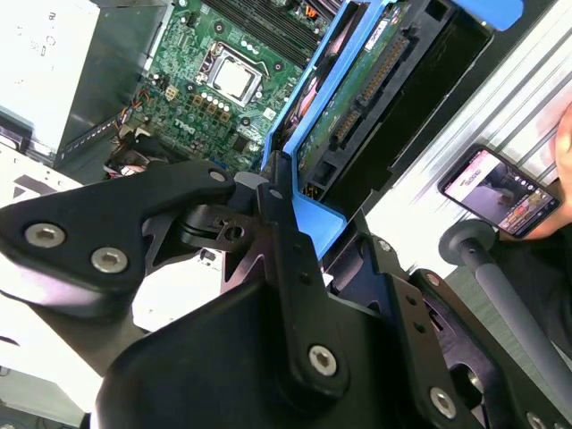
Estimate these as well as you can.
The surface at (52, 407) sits 207 centimetres from the camera.
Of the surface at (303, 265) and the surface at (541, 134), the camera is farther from the surface at (541, 134).
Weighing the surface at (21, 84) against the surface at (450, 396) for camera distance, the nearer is the surface at (450, 396).
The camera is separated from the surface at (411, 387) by 7 centimetres.
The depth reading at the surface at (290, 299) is 7 centimetres.
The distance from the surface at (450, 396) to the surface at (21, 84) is 35 centimetres.
